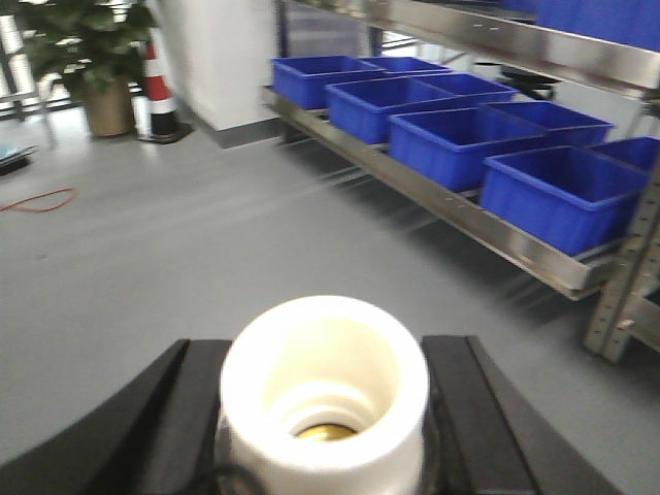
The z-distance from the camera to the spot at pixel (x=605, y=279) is 134.8 centimeters.
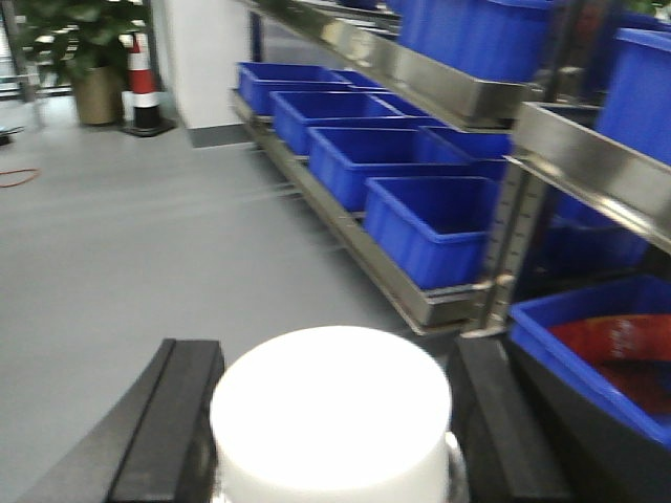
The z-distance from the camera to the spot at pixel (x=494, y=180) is 169.6 centimeters.
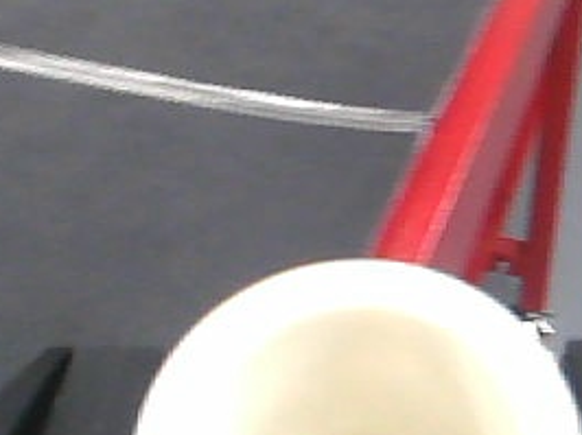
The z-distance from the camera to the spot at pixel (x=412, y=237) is 64.4 centimeters.
